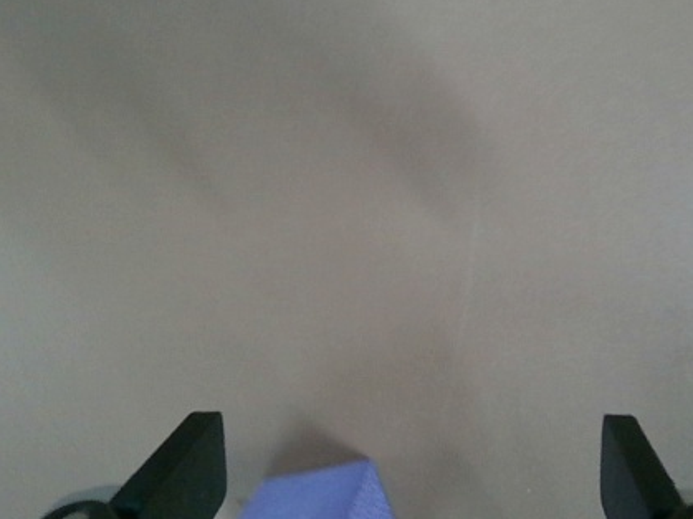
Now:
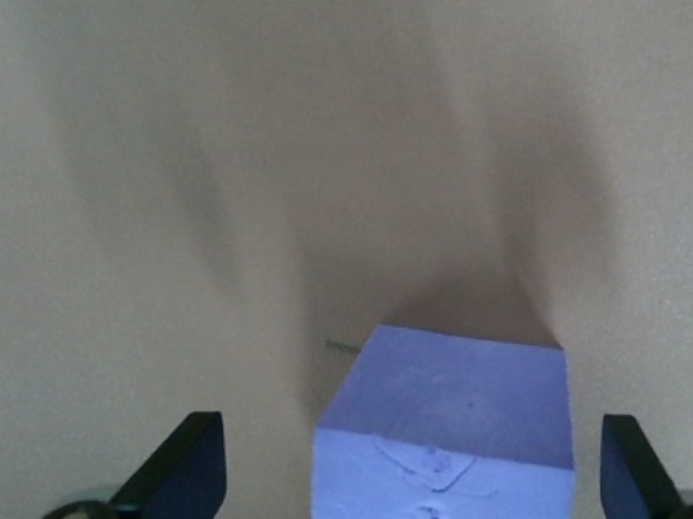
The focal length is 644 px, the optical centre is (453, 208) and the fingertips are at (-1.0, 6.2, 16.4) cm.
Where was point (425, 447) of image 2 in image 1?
out of view
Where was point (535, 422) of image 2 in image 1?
out of view
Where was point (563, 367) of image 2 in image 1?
[362, 474]
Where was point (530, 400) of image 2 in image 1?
[332, 508]
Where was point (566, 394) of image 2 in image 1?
[356, 495]
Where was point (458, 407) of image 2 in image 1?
out of view
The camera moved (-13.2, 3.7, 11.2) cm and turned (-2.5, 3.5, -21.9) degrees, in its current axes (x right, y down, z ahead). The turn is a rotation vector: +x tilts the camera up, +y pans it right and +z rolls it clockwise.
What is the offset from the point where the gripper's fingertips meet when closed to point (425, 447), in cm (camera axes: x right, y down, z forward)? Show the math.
In image 1: out of view, so can't triangulate
Depth by eye ≈ 14.3 cm
Right of the camera = (x − centre x) × depth ÷ focal length = (425 − 453) × 14.3 ÷ 644 = -0.6 cm
Down from the camera = (y − centre y) × depth ÷ focal length = (447 − 208) × 14.3 ÷ 644 = 5.3 cm
From the fingertips = (right, down, depth) − fingertips = (-0.6, 5.3, 14.3) − (-1.0, 6.2, 16.4) = (0.4, -0.9, -2.1) cm
Between the fingers? maybe
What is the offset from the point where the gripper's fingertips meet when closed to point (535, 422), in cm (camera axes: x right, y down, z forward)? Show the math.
In image 1: out of view, so can't triangulate
Depth by eye ≈ 15.6 cm
Right of the camera = (x − centre x) × depth ÷ focal length = (535 − 453) × 15.6 ÷ 644 = 2.0 cm
Down from the camera = (y − centre y) × depth ÷ focal length = (422 − 208) × 15.6 ÷ 644 = 5.2 cm
From the fingertips = (right, down, depth) − fingertips = (2.0, 5.2, 15.6) − (-1.0, 6.2, 16.4) = (3.0, -1.0, -0.8) cm
Between the fingers? maybe
